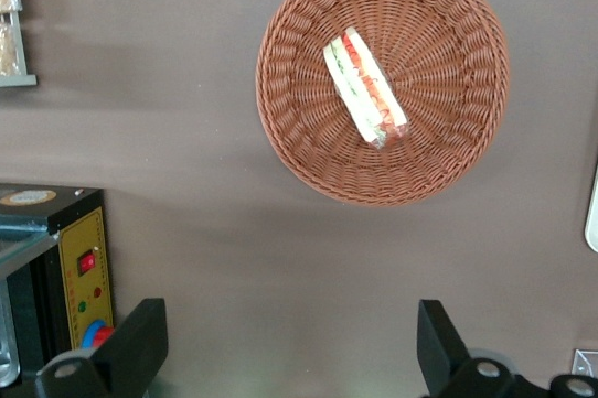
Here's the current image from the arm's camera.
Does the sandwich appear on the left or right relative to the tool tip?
right
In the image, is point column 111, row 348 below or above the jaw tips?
below
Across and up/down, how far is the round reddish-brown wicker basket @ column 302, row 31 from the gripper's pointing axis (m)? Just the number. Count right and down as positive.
-0.015, -0.157
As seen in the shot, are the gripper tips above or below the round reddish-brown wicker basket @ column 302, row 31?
below
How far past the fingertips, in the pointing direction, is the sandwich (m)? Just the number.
0.311
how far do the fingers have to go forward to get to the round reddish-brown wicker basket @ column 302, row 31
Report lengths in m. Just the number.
0.386
